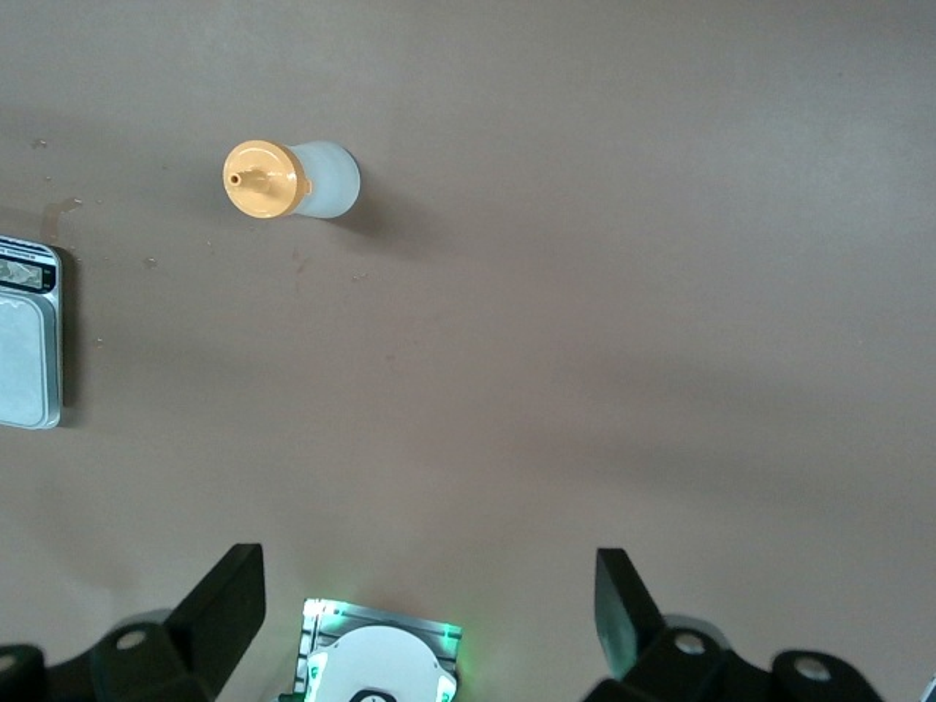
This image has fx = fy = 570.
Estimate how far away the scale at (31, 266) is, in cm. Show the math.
Physical size ≈ 19.6 cm
Opposite edges: (30, 243), (30, 429)
Apparent size = 429 - 243 = 186 px
Distance from the camera = focal length · physical size / apparent size = 570 · 19.6 / 186 = 60.1 cm
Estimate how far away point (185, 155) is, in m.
0.55
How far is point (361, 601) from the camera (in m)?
0.69
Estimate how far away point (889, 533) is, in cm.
63.4
